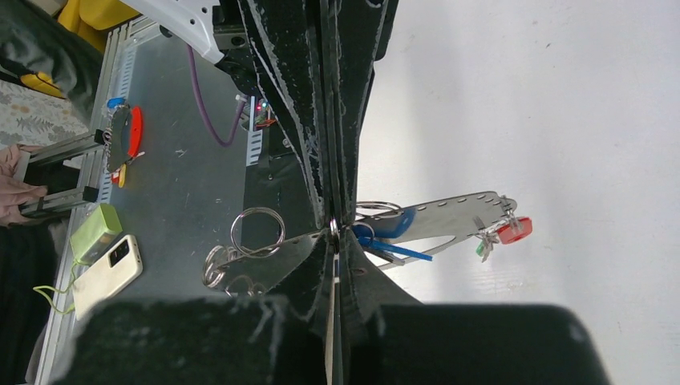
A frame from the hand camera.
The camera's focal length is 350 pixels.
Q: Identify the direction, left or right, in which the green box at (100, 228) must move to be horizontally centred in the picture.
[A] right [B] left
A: A
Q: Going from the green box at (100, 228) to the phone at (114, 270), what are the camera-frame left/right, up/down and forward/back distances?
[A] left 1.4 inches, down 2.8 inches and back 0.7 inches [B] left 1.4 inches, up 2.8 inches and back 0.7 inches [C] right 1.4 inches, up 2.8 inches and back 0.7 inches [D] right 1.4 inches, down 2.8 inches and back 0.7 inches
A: D
